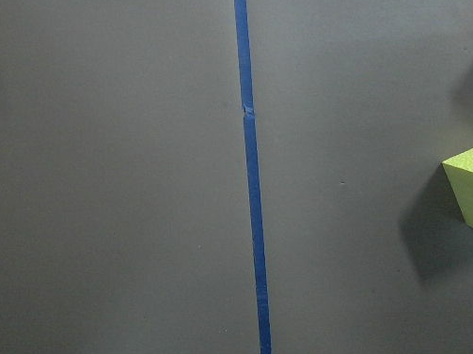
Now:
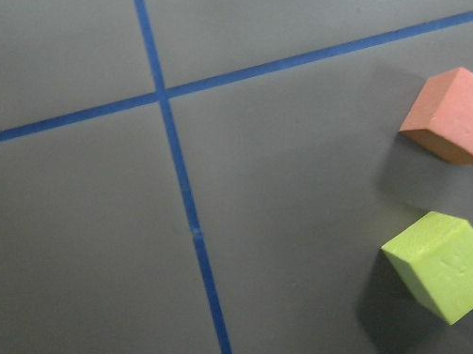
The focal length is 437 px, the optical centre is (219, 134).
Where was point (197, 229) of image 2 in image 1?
[250, 108]
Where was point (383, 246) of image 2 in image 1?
[445, 161]
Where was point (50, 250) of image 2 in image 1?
[85, 102]
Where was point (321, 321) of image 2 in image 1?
[362, 227]
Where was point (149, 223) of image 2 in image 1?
[198, 92]
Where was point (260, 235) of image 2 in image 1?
[316, 126]
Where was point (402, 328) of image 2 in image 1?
[443, 248]
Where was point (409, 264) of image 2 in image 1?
out of view
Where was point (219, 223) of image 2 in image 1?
[274, 106]
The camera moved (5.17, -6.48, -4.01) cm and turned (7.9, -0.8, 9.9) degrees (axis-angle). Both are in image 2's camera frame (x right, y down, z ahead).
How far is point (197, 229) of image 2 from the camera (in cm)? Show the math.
Same point in image 1: (250, 108)
Lens distortion: small
Without the rotation = (250, 108) rotated by (-7.9, 0.8, -9.9) degrees = (256, 163)
Disparity in y = 163 - 229 = -66 px
Pixels from centre = 163 - 134 = 29 px
Depth = (focal length * move down - pixels from centre * move ahead) / disparity = (437 * (-6.48) - 29 * (-4.01)) / (-66) = (-2831.76 - (-116.29)) / (-66) = -2715.47 / (-66) = 41.1 cm
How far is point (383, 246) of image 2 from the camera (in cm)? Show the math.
Same point in image 1: (445, 161)
Lens distortion: small
Without the rotation = (445, 161) rotated by (-7.9, 0.8, -9.9) degrees = (462, 182)
Disparity in x = 462 - 383 = 79 px
Pixels from centre = 462 - 219 = 243 px
Depth = (focal length * move right - pixels from centre * move ahead) / disparity = (437 * 5.17 - 243 * (-4.01)) / 79 = (2259.29 - (-974.43)) / 79 = 3233.72 / 79 = 40.9 cm
